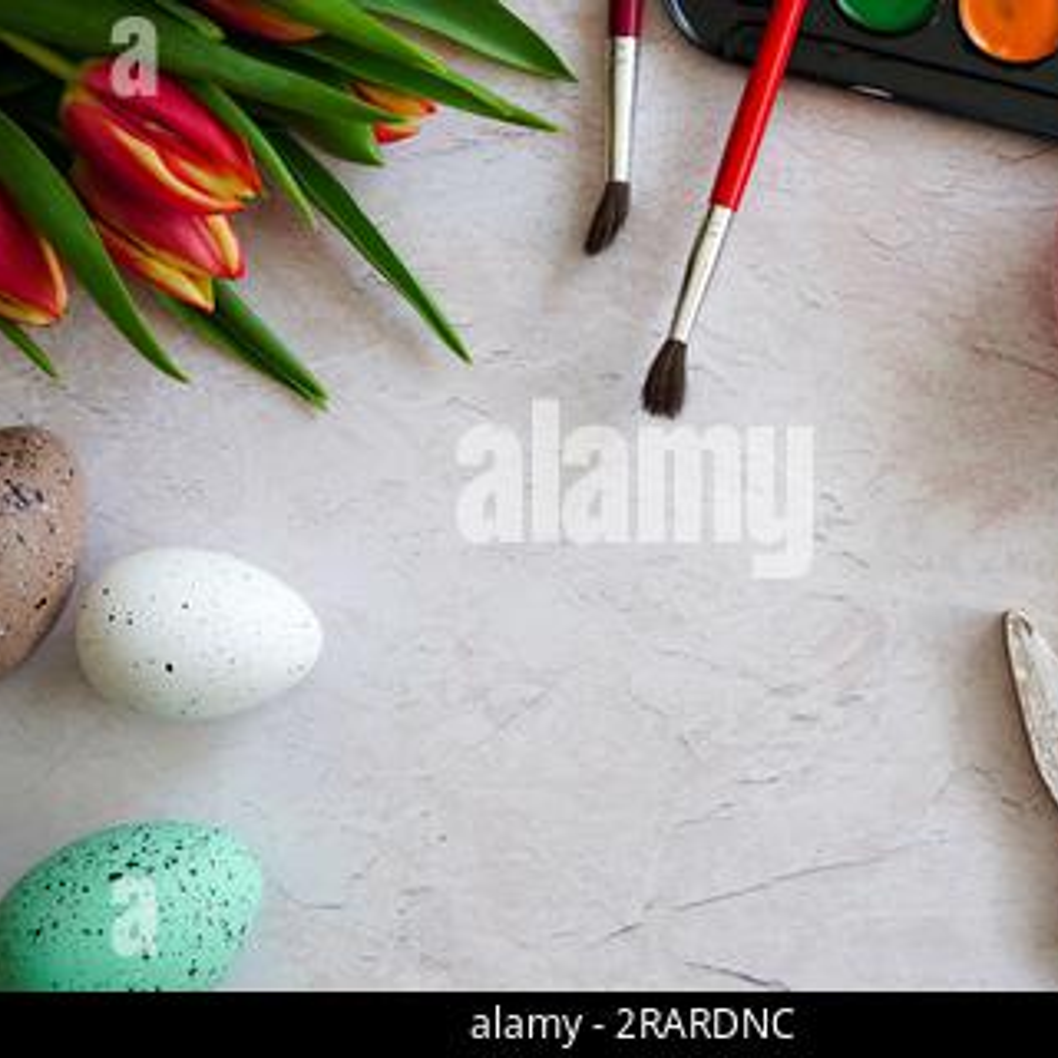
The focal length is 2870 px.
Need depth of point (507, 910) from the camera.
62.5 centimeters.
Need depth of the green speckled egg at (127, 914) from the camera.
58.6 centimeters.
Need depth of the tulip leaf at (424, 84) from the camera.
60.7 centimeters.
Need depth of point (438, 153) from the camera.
63.8 centimeters.
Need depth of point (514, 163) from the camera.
63.8 centimeters.
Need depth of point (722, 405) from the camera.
63.4 centimeters.
